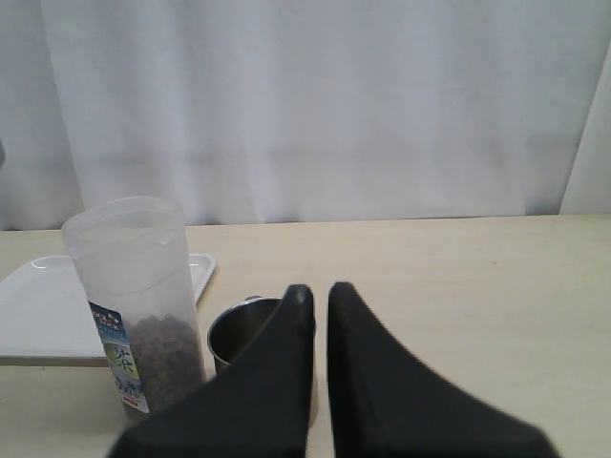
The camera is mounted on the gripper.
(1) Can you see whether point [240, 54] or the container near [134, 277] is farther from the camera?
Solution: The farther one is point [240, 54].
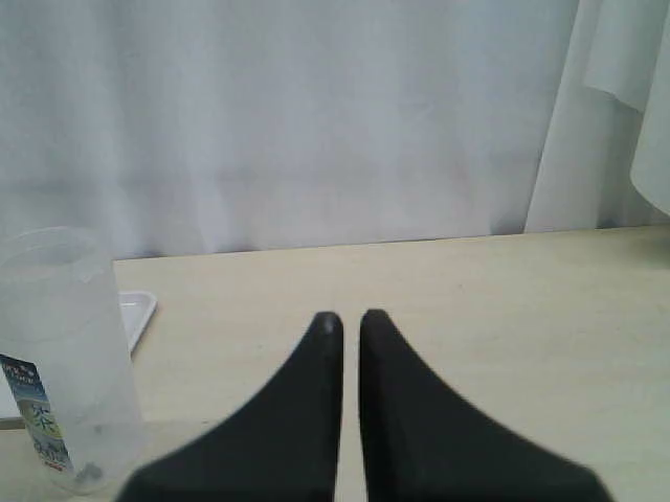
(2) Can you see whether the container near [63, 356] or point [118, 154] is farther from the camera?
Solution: The farther one is point [118, 154].
